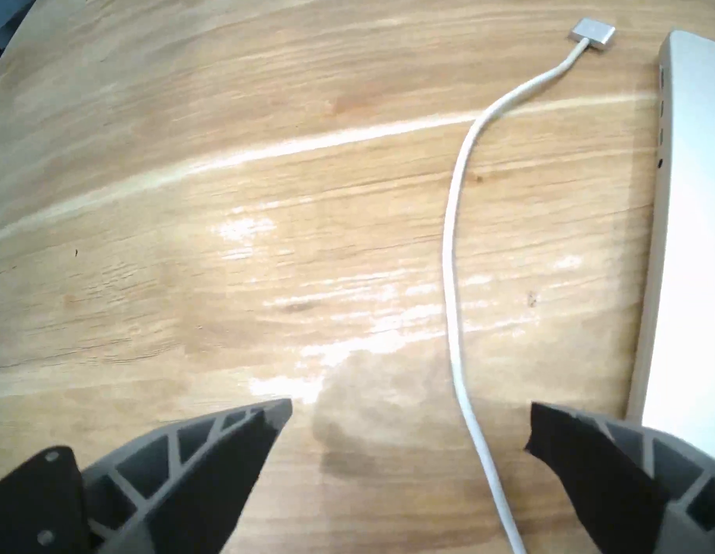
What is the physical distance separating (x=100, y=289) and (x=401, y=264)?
134mm

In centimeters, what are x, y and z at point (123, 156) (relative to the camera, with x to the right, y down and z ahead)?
(-11.7, -6.1, 19.0)

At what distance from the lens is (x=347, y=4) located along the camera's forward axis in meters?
0.191

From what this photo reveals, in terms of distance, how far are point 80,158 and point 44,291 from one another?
72mm

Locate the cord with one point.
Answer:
(449, 248)

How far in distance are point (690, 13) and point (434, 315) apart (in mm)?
216

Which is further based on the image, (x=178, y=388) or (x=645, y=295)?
(x=178, y=388)

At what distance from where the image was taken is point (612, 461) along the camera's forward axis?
0.218 ft

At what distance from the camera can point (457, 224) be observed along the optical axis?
0.144m

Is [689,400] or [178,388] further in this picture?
[178,388]

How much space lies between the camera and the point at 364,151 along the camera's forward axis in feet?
0.529

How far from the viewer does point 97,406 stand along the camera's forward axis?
0.153 meters

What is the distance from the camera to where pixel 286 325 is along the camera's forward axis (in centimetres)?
14.6

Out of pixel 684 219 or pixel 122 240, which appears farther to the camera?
pixel 122 240

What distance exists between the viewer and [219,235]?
0.536 feet

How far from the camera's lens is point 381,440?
0.126 metres

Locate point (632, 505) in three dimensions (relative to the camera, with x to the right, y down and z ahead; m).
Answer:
(0.052, 0.044, 0.059)

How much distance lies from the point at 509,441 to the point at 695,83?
0.161 meters
